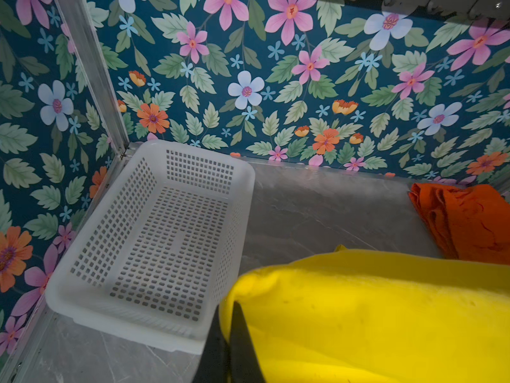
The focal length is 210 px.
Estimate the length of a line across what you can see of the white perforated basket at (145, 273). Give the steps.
Real size ≈ 35.3 cm
Opposite edges: (116, 335), (204, 149)
Apparent size = √((204 - 116)² + (335 - 149)²) = 206 px
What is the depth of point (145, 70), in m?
0.499
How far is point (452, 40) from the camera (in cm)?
42.4
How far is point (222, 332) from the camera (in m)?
0.075
